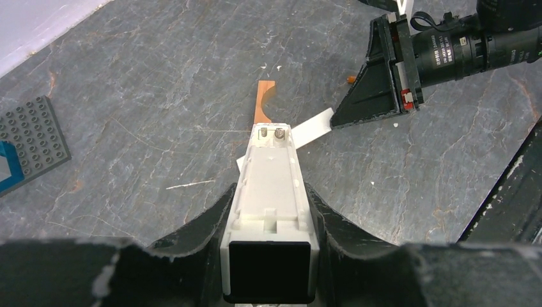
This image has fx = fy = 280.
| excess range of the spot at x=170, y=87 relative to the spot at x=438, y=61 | 18 cm |
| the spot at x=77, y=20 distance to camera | 51 cm |
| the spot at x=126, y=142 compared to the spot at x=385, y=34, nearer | the spot at x=385, y=34 |
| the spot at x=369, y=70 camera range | 30 cm |
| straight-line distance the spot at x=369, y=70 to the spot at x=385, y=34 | 4 cm |
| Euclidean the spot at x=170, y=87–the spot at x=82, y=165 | 18 cm |
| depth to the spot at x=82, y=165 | 41 cm |
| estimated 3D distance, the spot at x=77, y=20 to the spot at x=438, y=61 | 61 cm |
